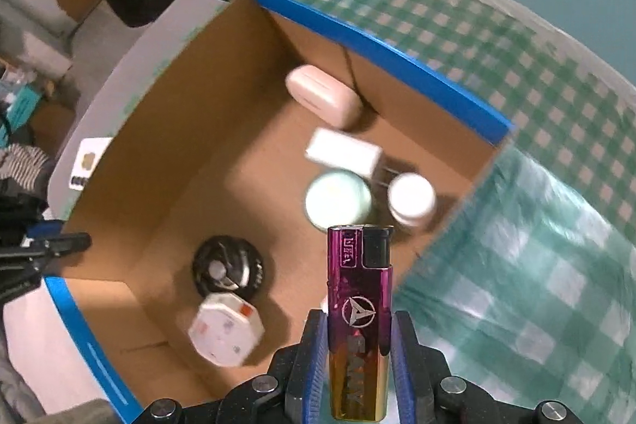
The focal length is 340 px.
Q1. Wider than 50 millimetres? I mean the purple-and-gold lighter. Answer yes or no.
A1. No.

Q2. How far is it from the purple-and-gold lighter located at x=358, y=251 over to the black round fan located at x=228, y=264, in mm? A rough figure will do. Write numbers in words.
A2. One hundred seventy-six millimetres.

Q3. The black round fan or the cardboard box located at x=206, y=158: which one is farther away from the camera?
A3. The cardboard box.

